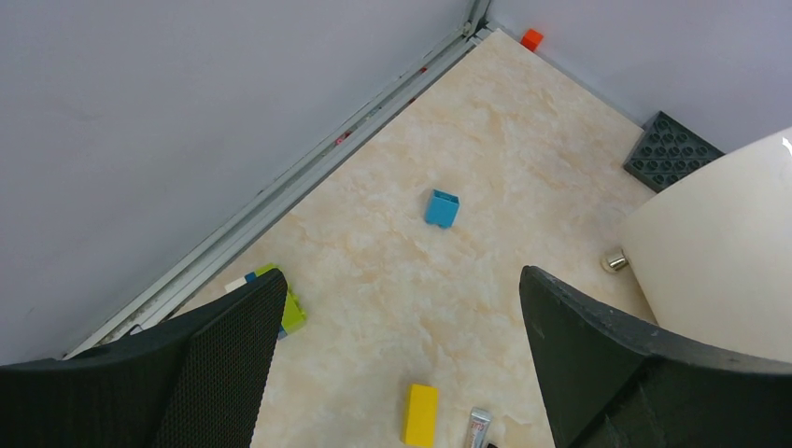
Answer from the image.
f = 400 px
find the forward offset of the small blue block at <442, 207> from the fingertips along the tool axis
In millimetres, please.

Around 220 mm

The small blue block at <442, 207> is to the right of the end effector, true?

Yes

